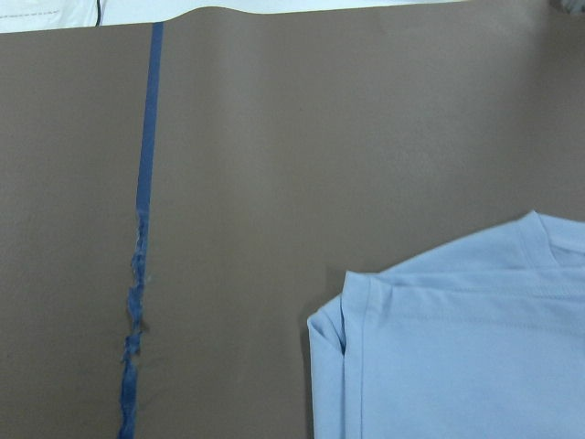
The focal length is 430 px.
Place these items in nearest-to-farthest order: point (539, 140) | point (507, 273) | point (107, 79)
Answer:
point (507, 273) < point (539, 140) < point (107, 79)

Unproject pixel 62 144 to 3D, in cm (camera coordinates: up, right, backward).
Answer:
(6.0, -17.9, -33.0)

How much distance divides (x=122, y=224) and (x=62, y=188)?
0.057 m

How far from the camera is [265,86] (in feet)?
1.173

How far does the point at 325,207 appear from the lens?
310 mm

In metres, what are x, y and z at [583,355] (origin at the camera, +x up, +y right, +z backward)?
(-0.084, 0.183, -0.267)

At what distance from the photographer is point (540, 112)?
350 millimetres

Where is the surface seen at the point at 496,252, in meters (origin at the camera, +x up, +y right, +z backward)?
(-0.021, 0.142, -0.296)

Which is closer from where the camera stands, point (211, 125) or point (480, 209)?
point (480, 209)

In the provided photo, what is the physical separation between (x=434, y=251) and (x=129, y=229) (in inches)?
8.46

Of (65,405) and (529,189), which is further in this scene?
(529,189)

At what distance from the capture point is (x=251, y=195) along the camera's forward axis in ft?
1.029

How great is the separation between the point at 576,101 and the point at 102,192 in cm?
38.8

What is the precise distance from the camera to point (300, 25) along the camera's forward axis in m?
0.389

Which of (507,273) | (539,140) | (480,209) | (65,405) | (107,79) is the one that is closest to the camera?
(65,405)

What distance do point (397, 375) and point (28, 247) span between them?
10.24 inches

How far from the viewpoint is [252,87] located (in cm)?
35.7

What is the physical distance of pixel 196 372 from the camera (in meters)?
0.260

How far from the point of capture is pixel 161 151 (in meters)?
0.329

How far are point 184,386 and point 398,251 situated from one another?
0.165 metres

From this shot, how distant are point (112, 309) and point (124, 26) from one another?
0.262 meters

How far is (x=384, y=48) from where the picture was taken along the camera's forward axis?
0.378 meters

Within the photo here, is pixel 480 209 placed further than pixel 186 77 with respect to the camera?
No
